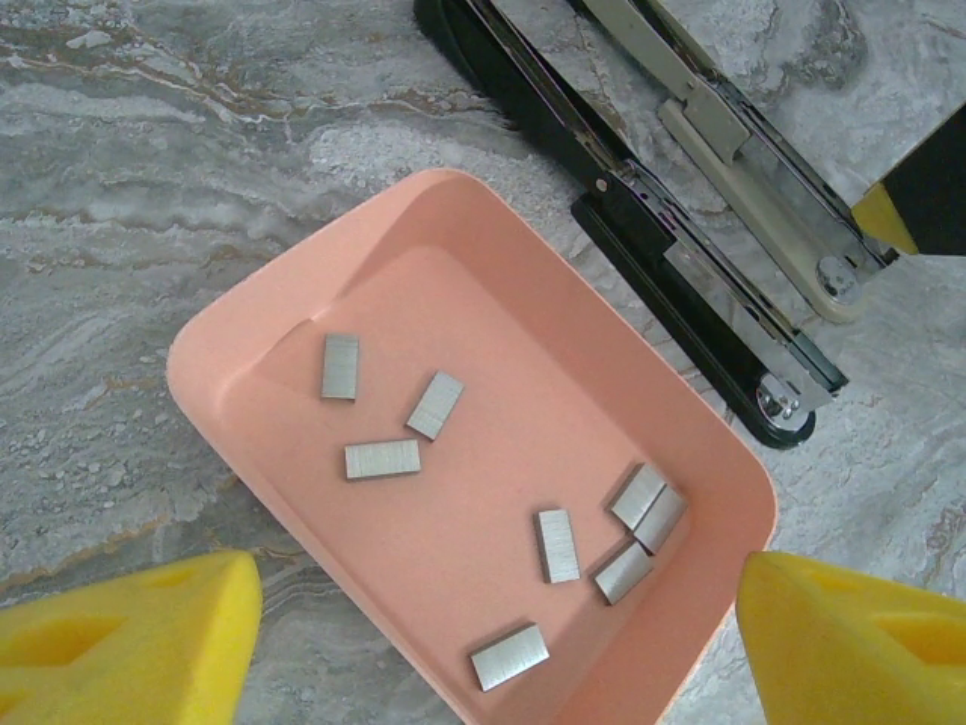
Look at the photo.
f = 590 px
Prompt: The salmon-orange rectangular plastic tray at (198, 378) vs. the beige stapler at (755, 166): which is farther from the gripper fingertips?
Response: the beige stapler

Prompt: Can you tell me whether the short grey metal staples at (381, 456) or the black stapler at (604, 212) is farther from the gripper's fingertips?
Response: the black stapler

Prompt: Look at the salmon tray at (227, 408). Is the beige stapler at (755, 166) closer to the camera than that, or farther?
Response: farther

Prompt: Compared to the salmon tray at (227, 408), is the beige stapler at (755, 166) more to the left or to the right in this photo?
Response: right

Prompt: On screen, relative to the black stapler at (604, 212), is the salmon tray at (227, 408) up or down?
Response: down

